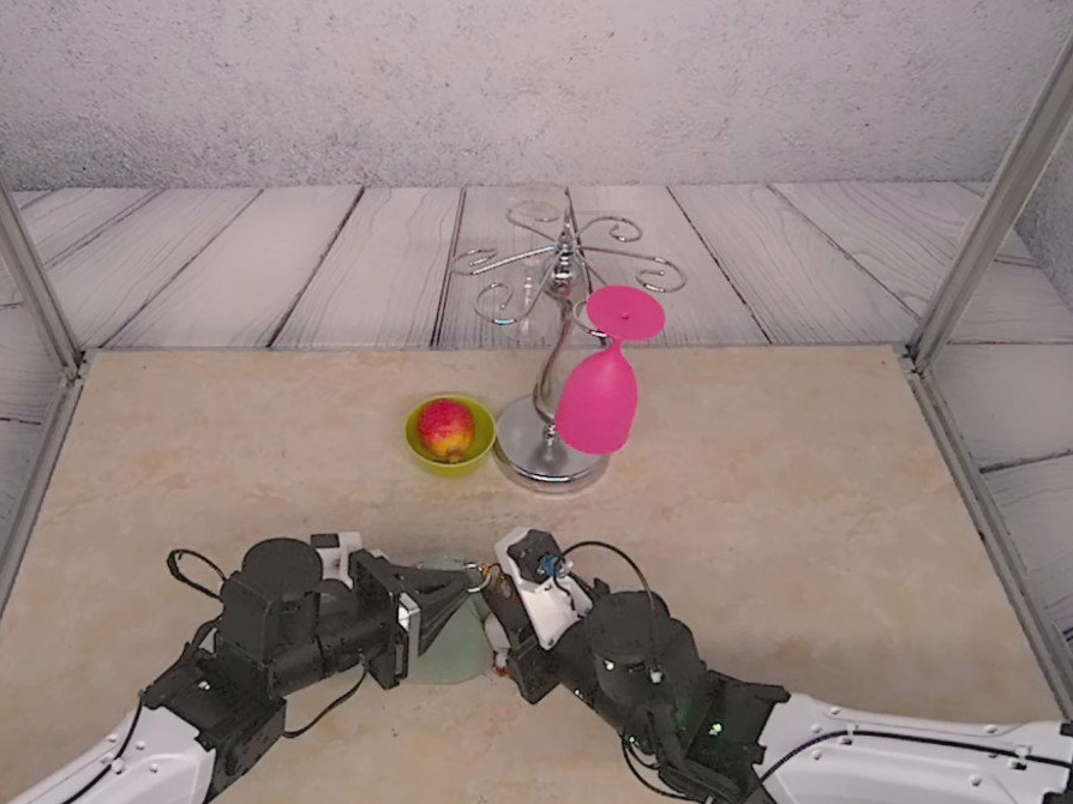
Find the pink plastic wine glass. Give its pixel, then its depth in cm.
(599, 395), 91.1 cm
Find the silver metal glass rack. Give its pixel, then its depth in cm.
(562, 250), 90.6 cm
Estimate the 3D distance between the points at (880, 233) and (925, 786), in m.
0.81
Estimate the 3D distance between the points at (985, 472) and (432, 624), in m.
0.81
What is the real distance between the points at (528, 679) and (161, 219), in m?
0.73
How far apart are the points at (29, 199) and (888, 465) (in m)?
1.09
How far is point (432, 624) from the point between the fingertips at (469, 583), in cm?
6.0
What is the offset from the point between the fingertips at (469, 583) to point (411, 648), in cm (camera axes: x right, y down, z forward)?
-4.8, 4.0, -6.1
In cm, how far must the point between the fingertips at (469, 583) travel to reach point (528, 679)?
9.9
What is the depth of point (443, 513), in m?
1.07
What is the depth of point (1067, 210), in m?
1.00
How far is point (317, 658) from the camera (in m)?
0.68
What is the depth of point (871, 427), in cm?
116.7
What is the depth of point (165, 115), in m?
1.01
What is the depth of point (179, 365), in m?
1.24
